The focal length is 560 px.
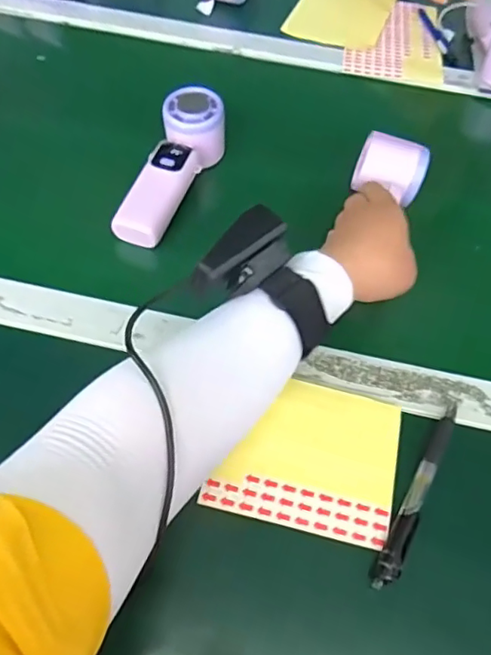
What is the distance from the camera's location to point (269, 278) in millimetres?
340

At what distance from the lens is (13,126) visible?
0.615 metres

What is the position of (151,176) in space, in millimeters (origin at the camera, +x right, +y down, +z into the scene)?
(-83, -133, 494)

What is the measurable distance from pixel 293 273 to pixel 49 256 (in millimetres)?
468

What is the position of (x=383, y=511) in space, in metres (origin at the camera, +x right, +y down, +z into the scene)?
(0.088, 0.118, 0.354)

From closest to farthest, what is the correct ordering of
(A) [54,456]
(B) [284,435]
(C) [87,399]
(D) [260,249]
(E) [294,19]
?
1. (A) [54,456]
2. (C) [87,399]
3. (D) [260,249]
4. (B) [284,435]
5. (E) [294,19]

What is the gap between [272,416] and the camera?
15.55 inches

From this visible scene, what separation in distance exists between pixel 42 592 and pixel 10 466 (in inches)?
2.98

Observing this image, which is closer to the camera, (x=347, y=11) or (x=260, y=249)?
(x=260, y=249)

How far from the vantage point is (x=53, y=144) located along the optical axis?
2.155ft

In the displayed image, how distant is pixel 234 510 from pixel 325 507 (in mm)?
58

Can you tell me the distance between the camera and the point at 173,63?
687 millimetres

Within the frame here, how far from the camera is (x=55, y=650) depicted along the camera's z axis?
19.3 cm

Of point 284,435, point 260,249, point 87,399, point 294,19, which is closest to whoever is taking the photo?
point 87,399

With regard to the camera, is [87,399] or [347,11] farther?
[347,11]

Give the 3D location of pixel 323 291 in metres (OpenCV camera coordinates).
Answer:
(0.050, -0.023, 0.351)

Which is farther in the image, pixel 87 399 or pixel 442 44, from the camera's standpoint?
pixel 442 44

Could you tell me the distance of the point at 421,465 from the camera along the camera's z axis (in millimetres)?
368

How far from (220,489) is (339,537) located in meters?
0.080

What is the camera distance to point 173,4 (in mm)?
912

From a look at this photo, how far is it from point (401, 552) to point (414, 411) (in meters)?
0.099

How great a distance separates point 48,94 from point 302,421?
1.592ft

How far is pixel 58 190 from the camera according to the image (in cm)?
68.5
